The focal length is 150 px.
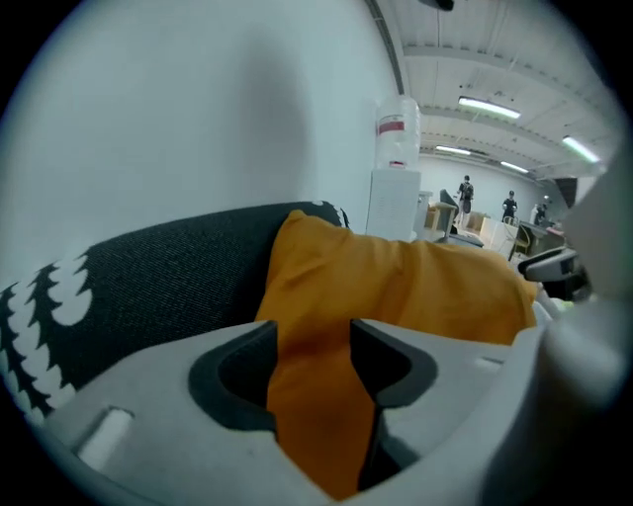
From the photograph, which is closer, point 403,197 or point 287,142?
point 287,142

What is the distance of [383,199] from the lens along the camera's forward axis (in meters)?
0.802

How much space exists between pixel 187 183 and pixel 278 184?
162 mm

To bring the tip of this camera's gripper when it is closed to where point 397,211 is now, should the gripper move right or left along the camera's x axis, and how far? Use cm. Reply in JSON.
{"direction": "right", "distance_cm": 46.6}

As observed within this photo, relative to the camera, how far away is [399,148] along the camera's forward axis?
2.238 ft

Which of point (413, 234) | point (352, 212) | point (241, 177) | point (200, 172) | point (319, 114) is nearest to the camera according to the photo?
point (200, 172)

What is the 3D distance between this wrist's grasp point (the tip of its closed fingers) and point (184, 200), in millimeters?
211

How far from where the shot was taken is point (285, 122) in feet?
0.777

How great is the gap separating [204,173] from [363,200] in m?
0.737

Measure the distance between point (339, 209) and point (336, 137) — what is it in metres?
0.254

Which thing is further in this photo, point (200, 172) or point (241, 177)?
point (241, 177)

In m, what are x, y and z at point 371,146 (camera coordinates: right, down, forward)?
(0.317, -0.597, 0.707)

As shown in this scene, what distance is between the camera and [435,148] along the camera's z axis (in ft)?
11.856

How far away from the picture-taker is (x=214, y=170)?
16.6 centimetres

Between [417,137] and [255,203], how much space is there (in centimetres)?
99.9

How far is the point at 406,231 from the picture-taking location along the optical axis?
0.787 meters

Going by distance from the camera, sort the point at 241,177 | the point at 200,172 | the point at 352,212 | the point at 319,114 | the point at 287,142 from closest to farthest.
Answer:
the point at 200,172 < the point at 241,177 < the point at 287,142 < the point at 319,114 < the point at 352,212

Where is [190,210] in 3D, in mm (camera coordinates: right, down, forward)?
(-159, -53, 154)

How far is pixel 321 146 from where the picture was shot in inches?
13.96

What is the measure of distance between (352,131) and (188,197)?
0.613 m

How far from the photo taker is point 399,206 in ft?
2.510

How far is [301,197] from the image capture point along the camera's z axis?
1.108 ft

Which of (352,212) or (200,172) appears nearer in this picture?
(200,172)

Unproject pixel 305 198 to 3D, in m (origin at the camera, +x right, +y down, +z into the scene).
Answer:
(-0.024, -0.132, 0.350)

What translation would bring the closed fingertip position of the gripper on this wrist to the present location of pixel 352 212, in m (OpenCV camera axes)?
(0.163, -0.234, 0.546)

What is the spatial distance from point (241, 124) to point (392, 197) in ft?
2.704
